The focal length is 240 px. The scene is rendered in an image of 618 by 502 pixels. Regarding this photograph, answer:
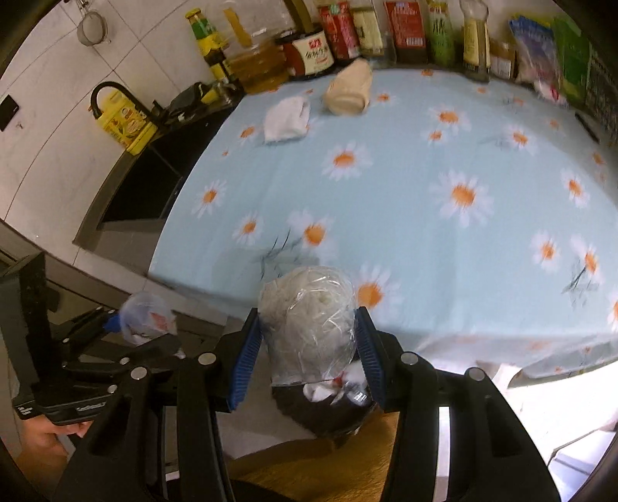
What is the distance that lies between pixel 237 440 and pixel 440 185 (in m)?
1.336

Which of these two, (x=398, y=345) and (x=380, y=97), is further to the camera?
(x=380, y=97)

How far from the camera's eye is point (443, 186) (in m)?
0.193

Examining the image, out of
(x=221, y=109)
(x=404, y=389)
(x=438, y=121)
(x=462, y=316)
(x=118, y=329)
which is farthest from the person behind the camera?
(x=221, y=109)

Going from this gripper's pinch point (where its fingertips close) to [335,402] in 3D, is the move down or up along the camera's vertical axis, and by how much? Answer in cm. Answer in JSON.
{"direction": "down", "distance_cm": 30.8}

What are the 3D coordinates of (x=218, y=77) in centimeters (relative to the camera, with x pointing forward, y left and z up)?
(41.3, 20.9, 42.4)

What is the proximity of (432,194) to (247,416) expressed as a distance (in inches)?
47.69

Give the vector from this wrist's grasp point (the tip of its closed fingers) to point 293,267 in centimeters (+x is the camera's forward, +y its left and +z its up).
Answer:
(8.1, 1.2, 2.6)

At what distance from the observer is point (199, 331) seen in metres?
1.016

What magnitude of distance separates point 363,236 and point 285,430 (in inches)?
42.26

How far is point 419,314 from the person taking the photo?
0.159 meters

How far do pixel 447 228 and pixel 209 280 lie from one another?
239mm

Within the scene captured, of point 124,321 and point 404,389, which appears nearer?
point 404,389

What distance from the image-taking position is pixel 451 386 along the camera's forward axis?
2.47 inches

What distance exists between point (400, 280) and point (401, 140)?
166 mm

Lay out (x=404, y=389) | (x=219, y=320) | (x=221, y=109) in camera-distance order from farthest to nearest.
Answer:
(x=219, y=320), (x=221, y=109), (x=404, y=389)

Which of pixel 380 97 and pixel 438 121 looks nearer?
pixel 438 121

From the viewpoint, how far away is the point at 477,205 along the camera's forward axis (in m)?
0.173

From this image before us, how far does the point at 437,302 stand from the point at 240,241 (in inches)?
7.77

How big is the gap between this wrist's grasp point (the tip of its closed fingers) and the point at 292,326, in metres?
0.041

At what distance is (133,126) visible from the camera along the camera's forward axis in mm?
514

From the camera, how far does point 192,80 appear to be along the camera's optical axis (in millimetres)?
487

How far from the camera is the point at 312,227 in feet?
0.727

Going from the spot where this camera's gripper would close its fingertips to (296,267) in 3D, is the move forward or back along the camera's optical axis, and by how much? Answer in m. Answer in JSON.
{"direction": "forward", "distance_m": 0.081}

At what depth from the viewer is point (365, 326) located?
0.096 m

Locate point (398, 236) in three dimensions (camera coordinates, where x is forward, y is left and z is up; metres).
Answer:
(0.189, -0.078, 0.017)

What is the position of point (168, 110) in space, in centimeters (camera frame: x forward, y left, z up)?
(54.7, 43.5, 45.8)
